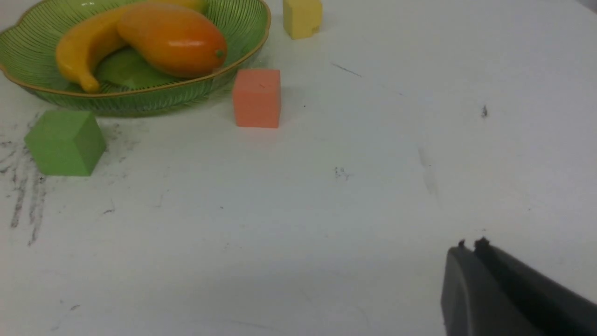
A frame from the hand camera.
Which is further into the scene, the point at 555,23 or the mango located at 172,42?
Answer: point at 555,23
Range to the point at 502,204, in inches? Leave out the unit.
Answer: 11.8
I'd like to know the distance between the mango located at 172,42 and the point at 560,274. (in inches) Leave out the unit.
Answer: 13.5
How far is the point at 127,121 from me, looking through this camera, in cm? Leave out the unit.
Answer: 36.4
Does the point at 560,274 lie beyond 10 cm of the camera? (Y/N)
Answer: Y
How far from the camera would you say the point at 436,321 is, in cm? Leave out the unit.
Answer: 23.5
